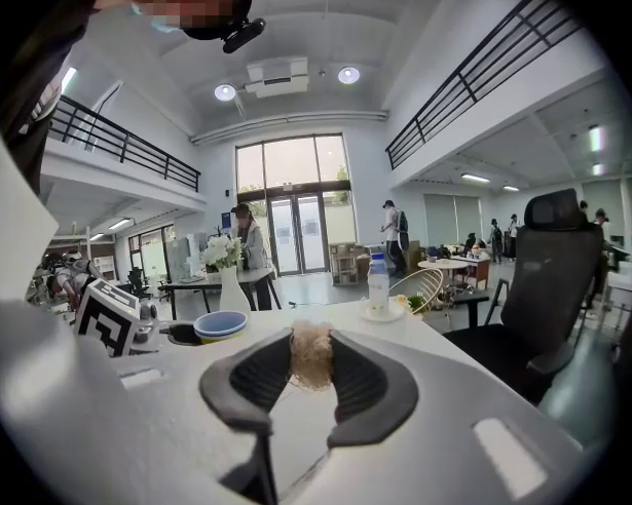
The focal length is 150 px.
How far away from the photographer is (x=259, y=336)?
1.307 ft

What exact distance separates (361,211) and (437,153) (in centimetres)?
238.4

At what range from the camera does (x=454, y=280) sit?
2273mm

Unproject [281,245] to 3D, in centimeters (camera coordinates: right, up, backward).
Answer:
(-104.5, 20.0, -455.3)

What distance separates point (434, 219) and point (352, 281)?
3733mm

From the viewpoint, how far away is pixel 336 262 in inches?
125.45

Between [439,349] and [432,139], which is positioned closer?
[439,349]

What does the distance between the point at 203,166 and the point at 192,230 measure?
6.885 feet

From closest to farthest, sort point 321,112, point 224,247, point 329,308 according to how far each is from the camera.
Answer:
point 224,247, point 329,308, point 321,112

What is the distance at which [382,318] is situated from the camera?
0.419 metres

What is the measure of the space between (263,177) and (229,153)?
4.664ft

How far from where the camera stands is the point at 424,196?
429.2 centimetres

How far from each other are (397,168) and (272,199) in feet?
11.967

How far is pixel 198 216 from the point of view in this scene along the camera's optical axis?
4.077 metres

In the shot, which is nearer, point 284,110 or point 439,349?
point 439,349

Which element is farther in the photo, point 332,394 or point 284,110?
point 284,110

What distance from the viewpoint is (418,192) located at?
4.216 m

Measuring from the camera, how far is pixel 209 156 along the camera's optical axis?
12.909ft

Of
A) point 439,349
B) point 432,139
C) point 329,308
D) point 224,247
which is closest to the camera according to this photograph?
point 439,349

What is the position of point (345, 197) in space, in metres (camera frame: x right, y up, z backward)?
(0.897, 1.650, -4.464)

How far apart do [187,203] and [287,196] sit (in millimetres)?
2840

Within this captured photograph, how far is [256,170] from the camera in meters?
4.289

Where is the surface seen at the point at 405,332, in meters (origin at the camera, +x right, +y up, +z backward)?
(0.234, -0.207, -0.346)
